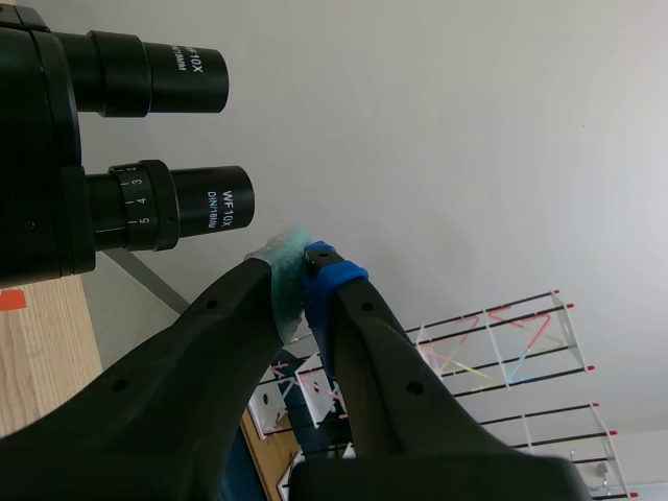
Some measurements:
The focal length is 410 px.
> Roughly how far is the point at (69, 241) from the point at (296, 127) in the actual scene?
977mm
> Pick the nearer of the point at (545, 359) and the point at (507, 44).
The point at (507, 44)
> camera to the point at (500, 375) distance pls
1271mm
> Give the 3D distance separating the point at (507, 44) and the point at (545, 359).
889mm
> Which is closer to where the photo was taken from, the point at (48, 357) or the point at (296, 127)?
The point at (48, 357)
> What's the 3D distance the point at (500, 375) to the point at (598, 422)?
284mm
